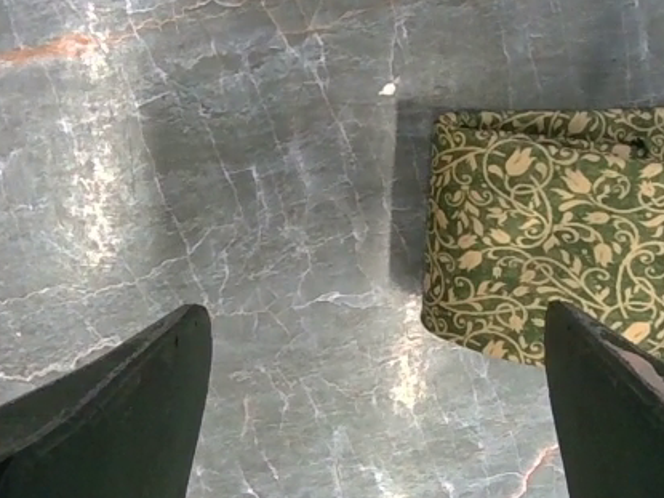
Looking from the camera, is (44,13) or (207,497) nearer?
(44,13)

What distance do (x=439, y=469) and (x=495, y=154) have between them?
122mm

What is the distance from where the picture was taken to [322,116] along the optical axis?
19.8 cm

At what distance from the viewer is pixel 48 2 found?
0.180 m

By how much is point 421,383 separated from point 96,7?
0.483ft

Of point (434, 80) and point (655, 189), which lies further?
point (434, 80)

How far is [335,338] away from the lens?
0.718 feet

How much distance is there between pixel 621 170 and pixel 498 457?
0.404 ft

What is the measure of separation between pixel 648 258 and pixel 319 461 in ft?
0.413

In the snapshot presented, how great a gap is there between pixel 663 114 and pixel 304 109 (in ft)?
0.364

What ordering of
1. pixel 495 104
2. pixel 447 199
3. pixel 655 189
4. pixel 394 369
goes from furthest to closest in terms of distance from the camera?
1. pixel 394 369
2. pixel 495 104
3. pixel 447 199
4. pixel 655 189

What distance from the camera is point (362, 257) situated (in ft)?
0.695

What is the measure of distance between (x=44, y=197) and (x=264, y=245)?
0.202 feet

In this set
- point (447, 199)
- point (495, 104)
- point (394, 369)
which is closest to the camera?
point (447, 199)

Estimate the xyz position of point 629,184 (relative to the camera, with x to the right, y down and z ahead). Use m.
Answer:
(0.071, -0.015, 0.160)

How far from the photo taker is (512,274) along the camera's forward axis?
0.174 metres

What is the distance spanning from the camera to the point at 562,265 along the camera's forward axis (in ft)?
0.556

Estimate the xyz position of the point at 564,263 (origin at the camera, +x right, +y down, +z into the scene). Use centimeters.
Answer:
(5.8, 0.4, 16.9)

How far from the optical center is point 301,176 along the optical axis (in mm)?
202

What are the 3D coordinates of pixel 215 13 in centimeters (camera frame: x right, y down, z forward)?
(-3.1, -6.3, 18.6)

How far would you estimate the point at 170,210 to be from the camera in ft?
0.656

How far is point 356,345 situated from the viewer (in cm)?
22.0

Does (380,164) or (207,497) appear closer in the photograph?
(380,164)
